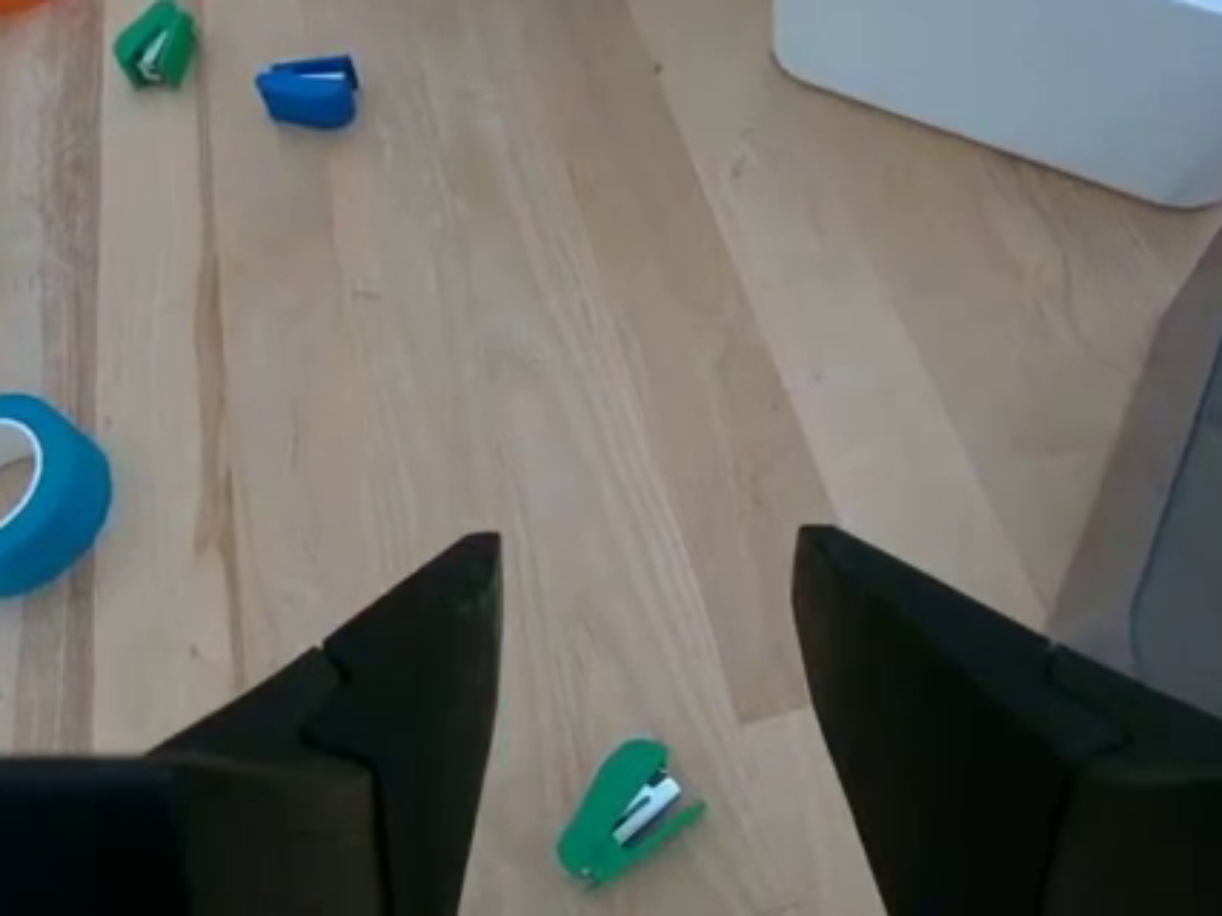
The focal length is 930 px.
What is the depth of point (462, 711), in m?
0.080
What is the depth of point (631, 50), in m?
0.393
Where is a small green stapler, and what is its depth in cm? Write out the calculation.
Pixel: (622, 808)
Edges: (559, 859), (672, 771)
Span in the image = sqrt((672 - 559)**2 + (859 - 771)**2) = 143 px
Real span ~ 3.6 cm
Depth = focal length * real span / span in the image = 930 * 3.6 / 143 = 23.4 cm
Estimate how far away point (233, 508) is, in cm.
30.8
